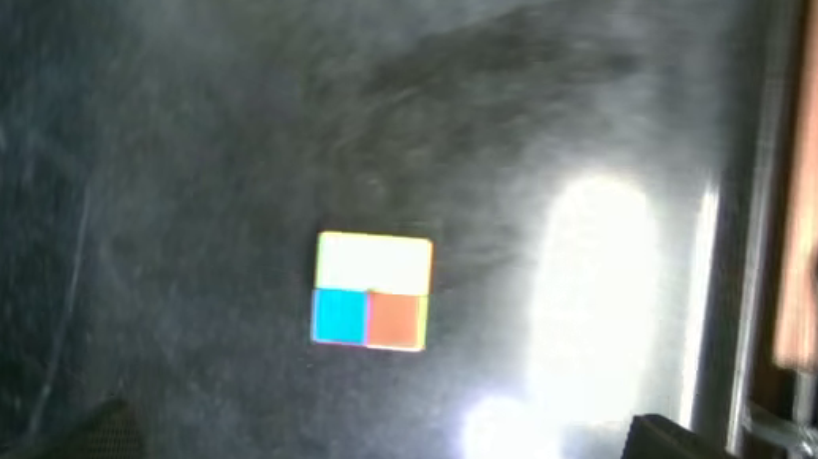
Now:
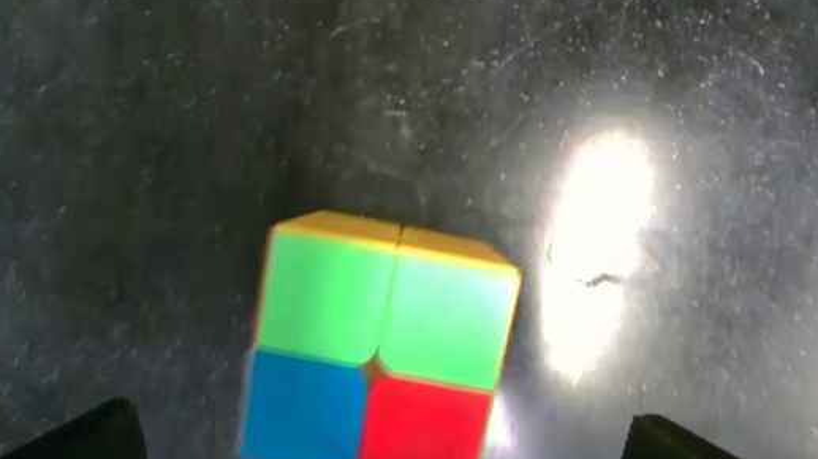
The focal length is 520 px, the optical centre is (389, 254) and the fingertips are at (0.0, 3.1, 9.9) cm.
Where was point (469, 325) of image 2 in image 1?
[411, 268]
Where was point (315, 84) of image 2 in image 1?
[331, 170]
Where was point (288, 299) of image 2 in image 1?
[331, 264]
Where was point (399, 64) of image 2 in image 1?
[372, 156]
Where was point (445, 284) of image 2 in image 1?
[398, 250]
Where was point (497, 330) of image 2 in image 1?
[425, 268]
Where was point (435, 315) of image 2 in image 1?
[396, 264]
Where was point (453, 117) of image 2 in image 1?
[405, 180]
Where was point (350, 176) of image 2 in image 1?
[354, 215]
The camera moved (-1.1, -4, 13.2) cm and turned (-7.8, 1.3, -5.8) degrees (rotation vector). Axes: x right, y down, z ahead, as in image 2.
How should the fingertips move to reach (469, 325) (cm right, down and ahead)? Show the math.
In image 1: (411, 268)
Lens distortion: small
Corrected for the turn = (411, 268) rotated by (7.8, -1.3, 5.8) degrees = (401, 199)
Disparity in y = 199 - 325 = -126 px
Pixels from centre = 199 - 254 = -55 px
Depth = (focal length · move down - pixels from centre · move ahead) / disparity = (520 · (-4) - (-55) · 13.2) / (-126) = (-2080 - (-726)) / (-126) = -1354 / (-126) = 10.7 cm
Right of the camera = (x - centre x) · depth / focal length = (469 - 389) · 10.7 / 520 = 1.6 cm
Down from the camera = (y - centre y) · depth / focal length = (325 - 254) · 10.7 / 520 = 1.5 cm
From the fingertips = (right, down, depth) - fingertips = (1.6, 1.5, 10.7) - (0.0, 3.1, 9.9) = (1.6, -1.6, 0.8) cm
If I closed now, would that point be between the fingertips? maybe
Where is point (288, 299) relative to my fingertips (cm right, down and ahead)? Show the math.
In image 1: (331, 264)
Lens distortion: small
Corrected for the turn = (331, 264) rotated by (7.8, -1.3, 5.8) degrees = (321, 186)
Disparity in y = 186 - 299 = -113 px
Pixels from centre = 186 - 254 = -68 px
Depth = (focal length · move down - pixels from centre · move ahead) / disparity = (520 · (-4) - (-68) · 13.2) / (-113) = (-2080 - (-897.6)) / (-113) = -1182.4 / (-113) = 10.5 cm
Right of the camera = (x - centre x) · depth / focal length = (288 - 389) · 10.5 / 520 = -2.0 cm
Down from the camera = (y - centre y) · depth / focal length = (299 - 254) · 10.5 / 520 = 0.9 cm
From the fingertips = (right, down, depth) - fingertips = (-2.0, 0.9, 10.5) - (0.0, 3.1, 9.9) = (-2.0, -2.2, 0.6) cm
If I closed now, would that point be between the fingertips? maybe
